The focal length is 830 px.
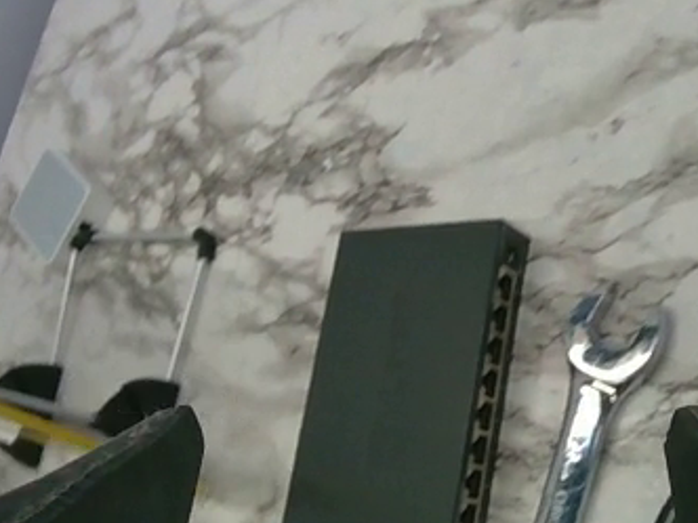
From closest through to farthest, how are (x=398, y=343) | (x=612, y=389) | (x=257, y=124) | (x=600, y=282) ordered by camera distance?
(x=612, y=389), (x=600, y=282), (x=398, y=343), (x=257, y=124)

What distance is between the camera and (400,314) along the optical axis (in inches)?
15.08

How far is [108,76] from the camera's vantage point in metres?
0.727

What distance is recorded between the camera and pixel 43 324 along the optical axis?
26.25 inches

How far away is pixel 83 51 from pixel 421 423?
22.00 inches

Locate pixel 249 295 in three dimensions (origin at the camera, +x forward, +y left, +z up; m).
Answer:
(0.505, 0.058, -0.021)

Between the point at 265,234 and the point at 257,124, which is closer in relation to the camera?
the point at 265,234

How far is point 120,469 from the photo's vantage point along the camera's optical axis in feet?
0.389

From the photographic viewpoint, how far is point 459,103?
43.7 centimetres

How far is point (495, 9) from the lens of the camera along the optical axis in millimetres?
441

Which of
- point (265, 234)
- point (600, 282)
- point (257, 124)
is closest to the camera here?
point (600, 282)

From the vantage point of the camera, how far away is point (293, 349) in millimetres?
463

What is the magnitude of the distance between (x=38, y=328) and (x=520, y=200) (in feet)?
1.423

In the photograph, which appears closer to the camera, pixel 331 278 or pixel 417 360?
pixel 417 360

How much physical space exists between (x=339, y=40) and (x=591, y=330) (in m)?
0.274

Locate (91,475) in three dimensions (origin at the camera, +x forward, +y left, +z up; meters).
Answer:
(0.112, 0.034, -0.028)

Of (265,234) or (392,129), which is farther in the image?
(265,234)

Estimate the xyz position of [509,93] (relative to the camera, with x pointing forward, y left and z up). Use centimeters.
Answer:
(41.4, -8.1, 8.5)

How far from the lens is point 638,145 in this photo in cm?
35.3

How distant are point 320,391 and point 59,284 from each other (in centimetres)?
34.1

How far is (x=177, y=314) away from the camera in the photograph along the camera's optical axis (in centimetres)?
55.1

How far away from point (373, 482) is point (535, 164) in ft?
0.544

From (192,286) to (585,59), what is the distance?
0.948 ft
